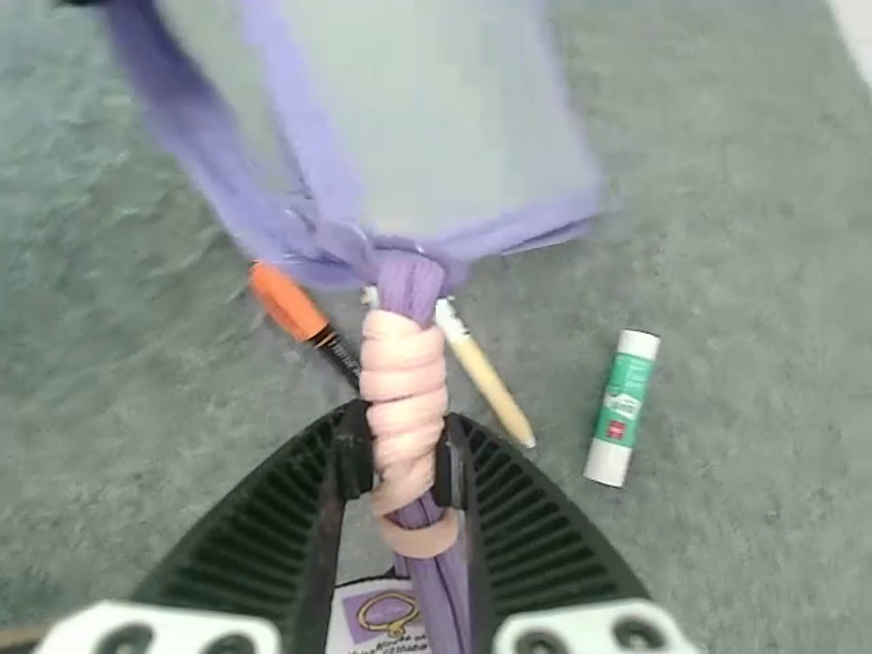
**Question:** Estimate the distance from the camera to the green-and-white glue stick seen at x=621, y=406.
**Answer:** 0.322 m

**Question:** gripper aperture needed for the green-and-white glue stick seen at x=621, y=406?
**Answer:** 0.019 m

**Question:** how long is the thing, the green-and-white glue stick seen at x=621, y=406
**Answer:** 0.083 m

